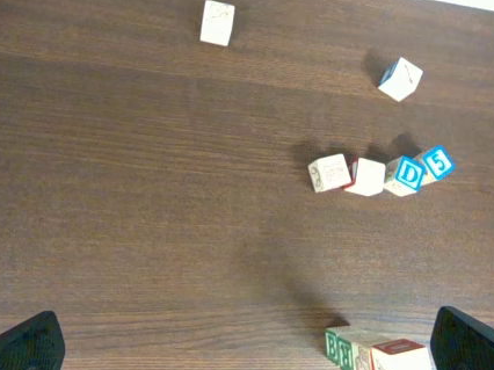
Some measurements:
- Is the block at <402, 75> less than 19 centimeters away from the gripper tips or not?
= no
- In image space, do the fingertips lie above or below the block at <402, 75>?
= below
